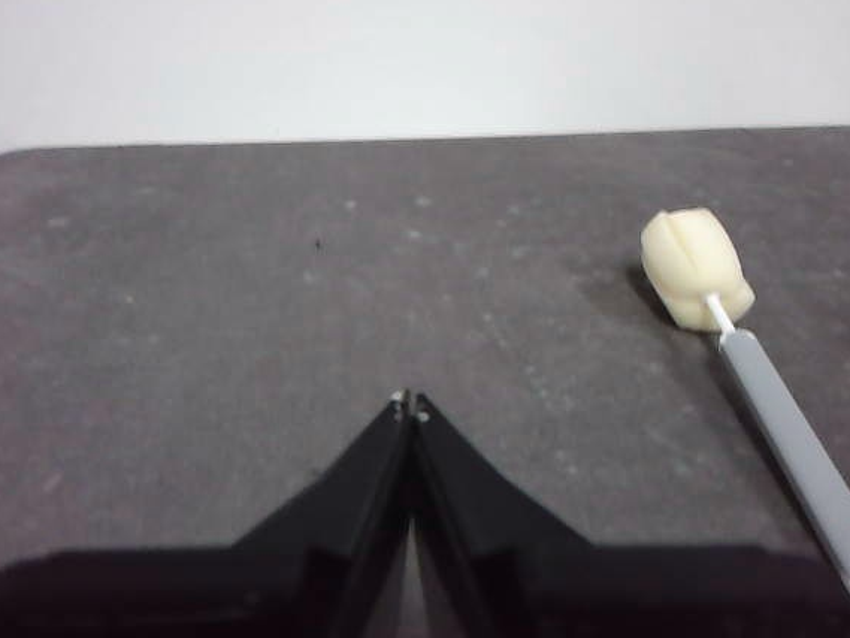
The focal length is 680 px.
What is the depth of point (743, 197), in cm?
62.4
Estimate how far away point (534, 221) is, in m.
0.570
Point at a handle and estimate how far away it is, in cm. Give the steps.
Location: (838, 519)
Endpoints: (786, 474), (826, 451)
Size in pixels = √((826 - 786)² + (474 - 451)²) = 46 px
Physical size ≈ 2.0 cm
Depth = focal length · physical size / size in pixels = 680 · 2.0 / 46 = 29.6 cm
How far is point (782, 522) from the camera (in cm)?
28.5
